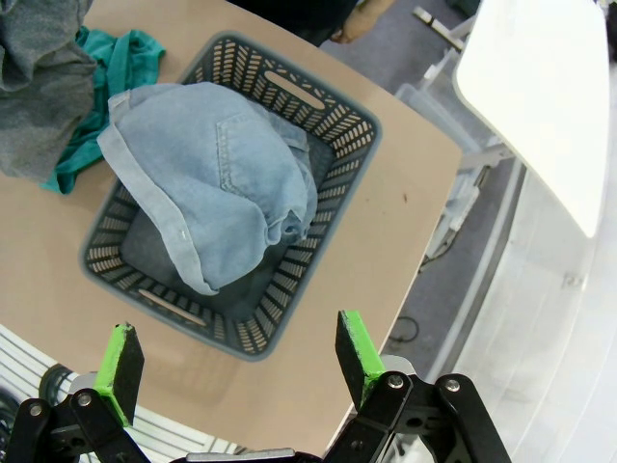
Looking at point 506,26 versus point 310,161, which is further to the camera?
point 506,26

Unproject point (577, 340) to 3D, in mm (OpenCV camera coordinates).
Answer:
(1031, 393, 1009)

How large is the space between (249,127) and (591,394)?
4.420ft

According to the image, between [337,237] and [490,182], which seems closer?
[337,237]

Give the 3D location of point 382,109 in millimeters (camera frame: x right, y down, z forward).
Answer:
(116, -200, 514)

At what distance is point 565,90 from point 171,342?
1.045 m

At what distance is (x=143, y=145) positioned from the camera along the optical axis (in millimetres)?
279

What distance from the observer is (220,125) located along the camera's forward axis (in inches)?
12.16

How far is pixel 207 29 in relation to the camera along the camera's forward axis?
440 mm

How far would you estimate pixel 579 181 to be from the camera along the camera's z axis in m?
0.683

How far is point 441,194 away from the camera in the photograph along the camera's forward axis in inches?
21.32

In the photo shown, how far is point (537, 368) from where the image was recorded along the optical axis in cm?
112.8

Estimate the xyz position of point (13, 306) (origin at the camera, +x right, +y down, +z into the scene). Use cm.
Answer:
(-42.0, 9.8, 36.5)

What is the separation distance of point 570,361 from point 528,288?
44.1 centimetres

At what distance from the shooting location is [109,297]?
0.408 meters

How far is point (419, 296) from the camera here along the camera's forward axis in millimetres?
1560

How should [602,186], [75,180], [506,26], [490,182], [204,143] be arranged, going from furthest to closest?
[490,182] > [602,186] > [506,26] > [75,180] > [204,143]

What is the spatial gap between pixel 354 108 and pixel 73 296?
431mm

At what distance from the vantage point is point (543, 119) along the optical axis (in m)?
0.646

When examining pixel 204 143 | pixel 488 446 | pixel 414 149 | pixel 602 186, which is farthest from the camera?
pixel 602 186

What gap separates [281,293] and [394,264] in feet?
0.672

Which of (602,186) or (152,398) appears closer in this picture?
(152,398)

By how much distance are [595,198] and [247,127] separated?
909 mm
